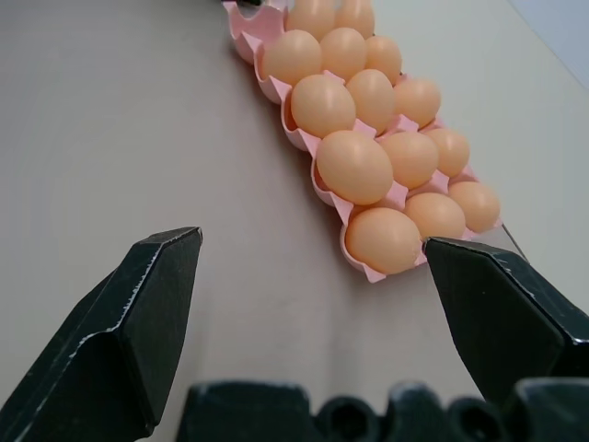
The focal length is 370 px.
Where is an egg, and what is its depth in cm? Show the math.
Position in the image: (477, 200)
Edge pixels: (464, 182), (491, 228)
Size in the image = √((491 - 464)² + (228 - 182)²) = 53 px
Physical size ≈ 3.6 cm
Distance from the camera = focal length · physical size / size in the image = 370 · 3.6 / 53 = 25.1 cm
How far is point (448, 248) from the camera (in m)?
0.091
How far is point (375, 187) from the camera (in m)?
0.203
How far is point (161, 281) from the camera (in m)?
0.071
